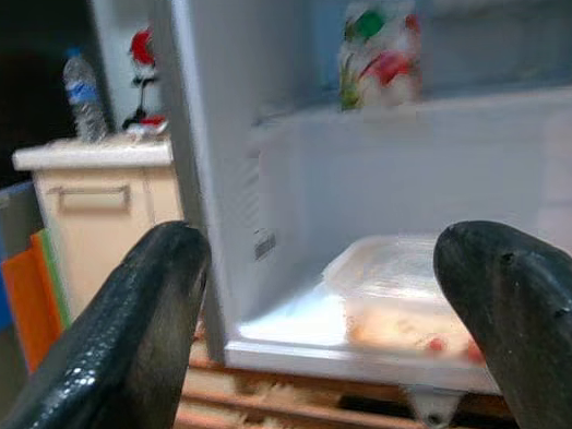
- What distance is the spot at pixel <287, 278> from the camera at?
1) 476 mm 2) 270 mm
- 1)
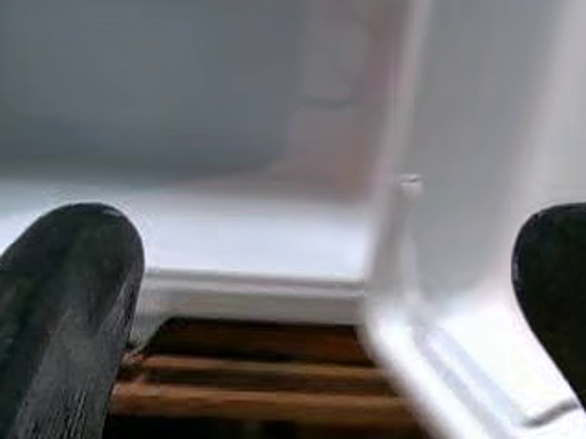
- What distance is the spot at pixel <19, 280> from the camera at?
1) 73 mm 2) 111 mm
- 1)
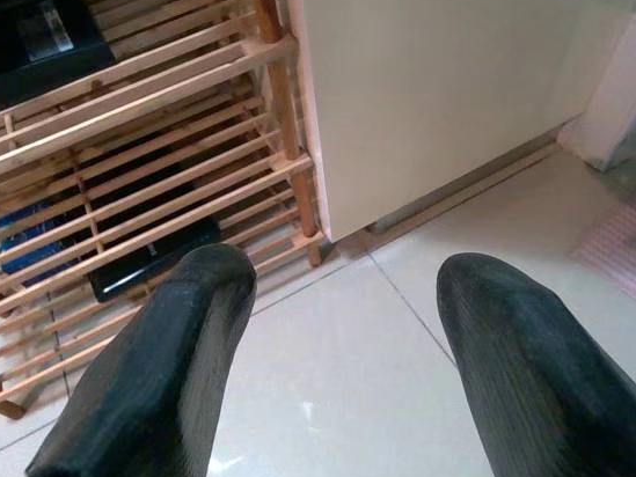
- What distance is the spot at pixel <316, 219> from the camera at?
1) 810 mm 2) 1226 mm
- 1)
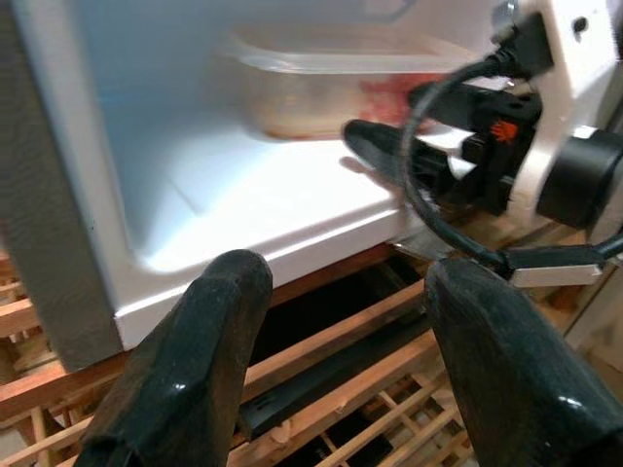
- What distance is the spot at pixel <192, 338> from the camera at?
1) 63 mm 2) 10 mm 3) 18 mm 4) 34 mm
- 1)
